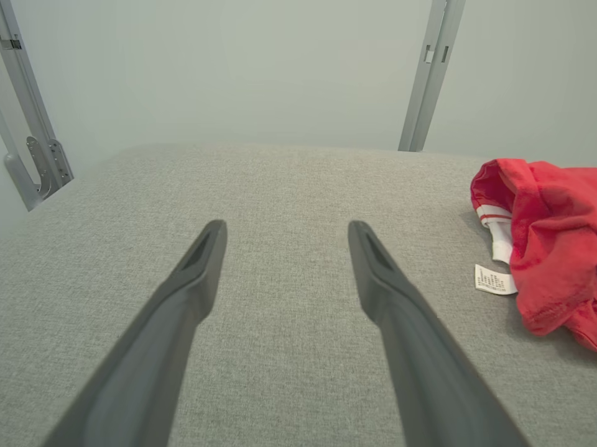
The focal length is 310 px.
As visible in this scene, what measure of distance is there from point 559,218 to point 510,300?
7.2 cm

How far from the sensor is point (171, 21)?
60.0 centimetres

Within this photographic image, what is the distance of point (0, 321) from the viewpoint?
0.634ft

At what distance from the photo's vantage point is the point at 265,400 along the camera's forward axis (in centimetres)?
17.3

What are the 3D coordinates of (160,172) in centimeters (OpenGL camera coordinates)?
(-16.9, 6.3, -36.0)

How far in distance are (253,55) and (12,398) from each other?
686 millimetres

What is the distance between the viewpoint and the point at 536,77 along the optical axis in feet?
2.329

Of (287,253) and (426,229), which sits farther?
(426,229)

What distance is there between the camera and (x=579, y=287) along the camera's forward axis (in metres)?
0.194

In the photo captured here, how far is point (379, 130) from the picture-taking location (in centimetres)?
75.9

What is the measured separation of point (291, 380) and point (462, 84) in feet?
2.554

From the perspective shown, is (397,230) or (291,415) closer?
(291,415)

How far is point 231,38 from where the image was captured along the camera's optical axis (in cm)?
62.6

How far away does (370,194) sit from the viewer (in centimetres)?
34.0

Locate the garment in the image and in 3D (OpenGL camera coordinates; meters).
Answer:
(571,242), at (0.184, -0.013, -0.210)

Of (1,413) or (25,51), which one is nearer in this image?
(1,413)

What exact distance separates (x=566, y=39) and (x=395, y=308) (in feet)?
3.048

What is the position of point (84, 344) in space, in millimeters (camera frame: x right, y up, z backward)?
(-138, -79, -186)
